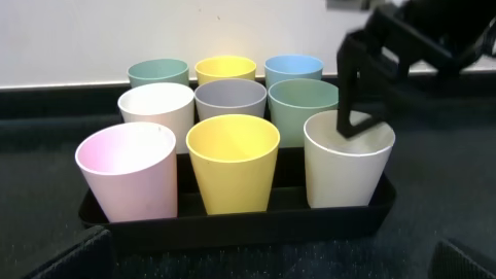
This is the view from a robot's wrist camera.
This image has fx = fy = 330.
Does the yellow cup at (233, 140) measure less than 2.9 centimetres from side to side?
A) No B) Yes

A

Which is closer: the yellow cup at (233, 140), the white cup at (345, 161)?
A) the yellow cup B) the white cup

B

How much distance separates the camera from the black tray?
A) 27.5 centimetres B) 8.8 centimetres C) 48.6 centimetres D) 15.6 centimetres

A

